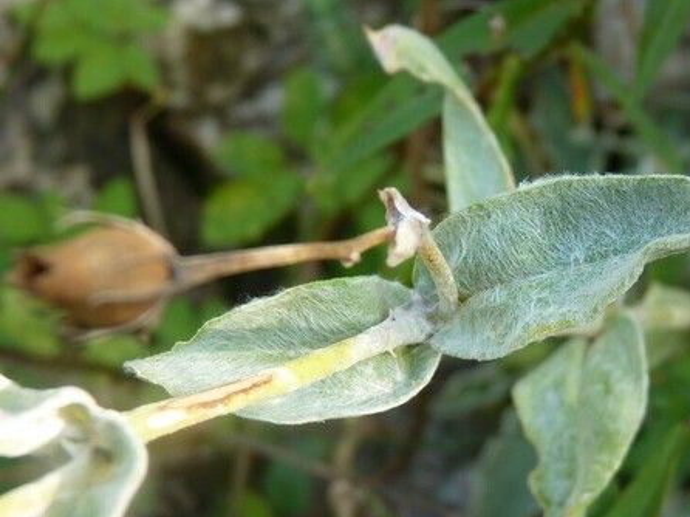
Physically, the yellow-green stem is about 3.2 centimeters in length.
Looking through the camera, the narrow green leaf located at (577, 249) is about 22.4 centimeters away.
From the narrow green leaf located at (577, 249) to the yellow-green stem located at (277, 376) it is 3.8 centimeters.
